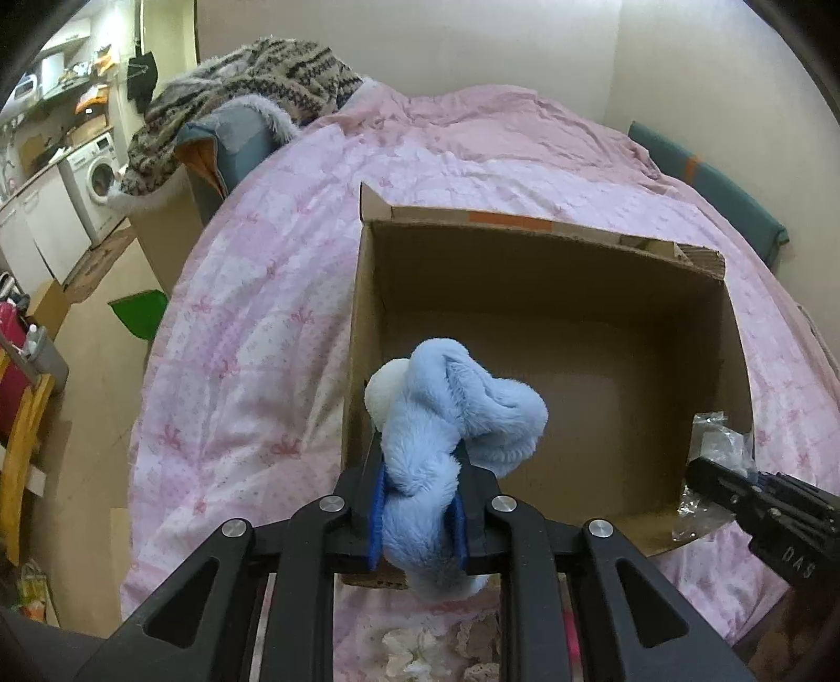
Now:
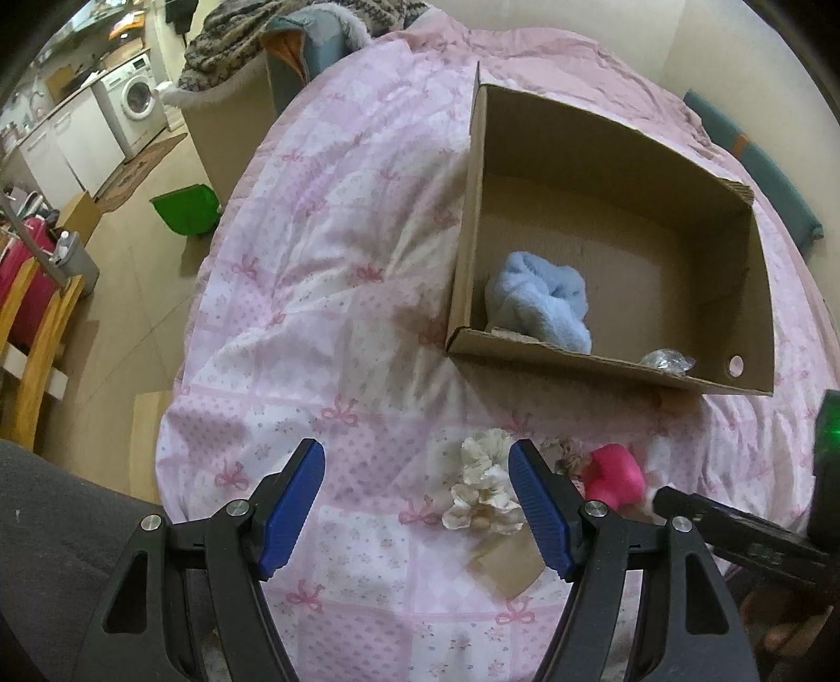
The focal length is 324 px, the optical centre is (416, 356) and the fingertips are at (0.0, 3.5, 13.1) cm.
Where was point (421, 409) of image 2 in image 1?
[344, 601]
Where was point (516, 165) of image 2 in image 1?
[431, 299]
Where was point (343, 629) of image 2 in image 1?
out of view
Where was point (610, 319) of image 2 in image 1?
[561, 459]
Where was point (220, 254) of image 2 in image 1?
[144, 424]
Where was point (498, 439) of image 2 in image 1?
[418, 635]
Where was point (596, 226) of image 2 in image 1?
[535, 351]
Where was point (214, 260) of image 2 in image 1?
[140, 431]
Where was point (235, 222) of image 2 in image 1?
[154, 388]
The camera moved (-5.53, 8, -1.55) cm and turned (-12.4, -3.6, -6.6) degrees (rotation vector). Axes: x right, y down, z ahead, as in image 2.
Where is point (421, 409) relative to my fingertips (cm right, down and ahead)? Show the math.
Match in image 1: (344, 601)
Lens distortion: too large to triangulate
Estimated depth ≈ 21.4 cm
Right of the camera = (x − centre x) × depth / focal length = (421 − 416) × 21.4 / 324 = 0.3 cm
Down from the camera = (y − centre y) × depth / focal length = (409 − 356) × 21.4 / 324 = 3.5 cm
Offset = (right, down, depth) − fingertips = (0.3, 3.5, 21.4) − (0.0, 3.5, 13.1) = (0.3, 0.0, 8.3) cm
Between the fingers? no
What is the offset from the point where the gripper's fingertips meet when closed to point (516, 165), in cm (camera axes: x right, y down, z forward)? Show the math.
Match in image 1: (431, 299)
Lens distortion: too large to triangulate
Estimated depth ≈ 24.6 cm
Right of the camera ≈ 9.0 cm
Down from the camera ≈ -17.3 cm
Offset = (right, down, depth) − fingertips = (9.0, -17.3, 24.6) − (0.0, 3.5, 13.1) = (9.0, -20.8, 11.5) cm
Between the fingers? no
